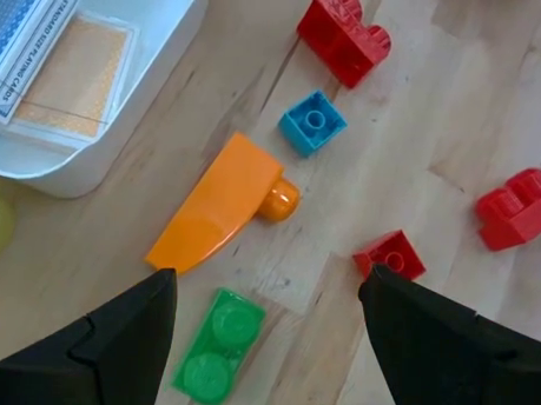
Q: Work out the camera-relative left/right, up/down and forward/back move that takes the orange block near (x=241, y=190) to the spot where the green block near (x=233, y=321) is. I need it in inches.
A: 0.2 left / 2.9 down / 0.7 back
Q: Where is the blue block near (x=311, y=123) vertically in the frame compared to the orange block near (x=241, y=190), up or down?
A: up
Q: Quick check: is the blue block near (x=311, y=123) less than 2.2 inches wide? (yes/no)
A: yes
Q: Based on the image, is the green block near (x=233, y=321) more than 0.5 inches across? (yes/no)
A: yes
